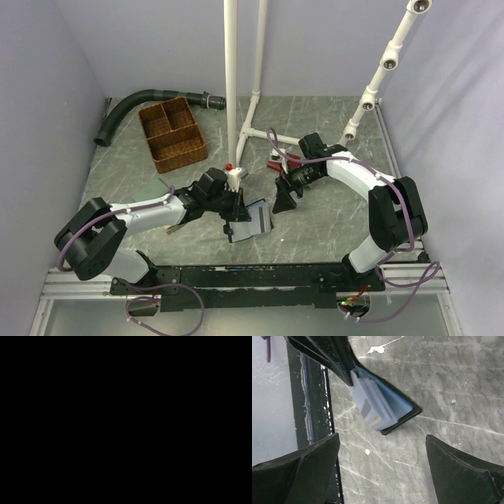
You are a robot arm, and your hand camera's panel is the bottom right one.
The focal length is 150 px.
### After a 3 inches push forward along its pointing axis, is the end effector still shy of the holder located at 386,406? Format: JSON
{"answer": false}

